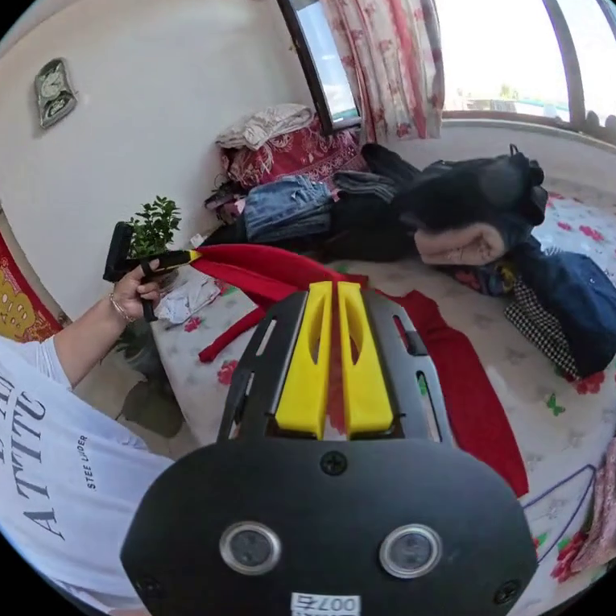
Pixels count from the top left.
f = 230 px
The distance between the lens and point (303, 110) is 49 inches.
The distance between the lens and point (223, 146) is 55 inches.
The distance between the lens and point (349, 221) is 30 inches.
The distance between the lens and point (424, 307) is 22 inches.
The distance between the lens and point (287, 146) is 52 inches.
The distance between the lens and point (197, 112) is 47 inches.
